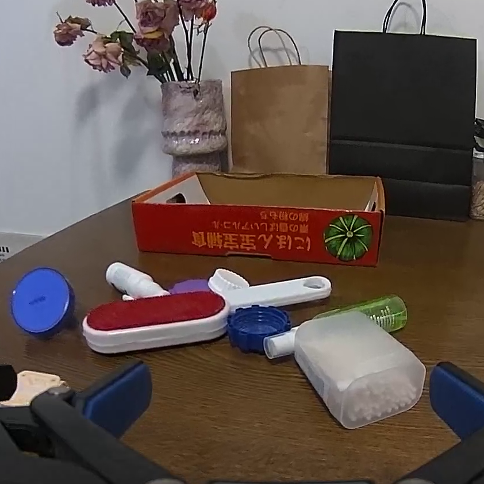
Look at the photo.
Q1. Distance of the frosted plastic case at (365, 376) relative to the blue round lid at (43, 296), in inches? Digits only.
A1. 11.8

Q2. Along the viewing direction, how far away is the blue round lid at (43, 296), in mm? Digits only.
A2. 354

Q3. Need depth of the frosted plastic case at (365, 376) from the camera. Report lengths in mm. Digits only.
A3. 254

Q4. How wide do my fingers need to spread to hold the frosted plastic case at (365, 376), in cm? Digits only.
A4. 6.5

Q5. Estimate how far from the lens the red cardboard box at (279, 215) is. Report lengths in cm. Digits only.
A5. 50.8

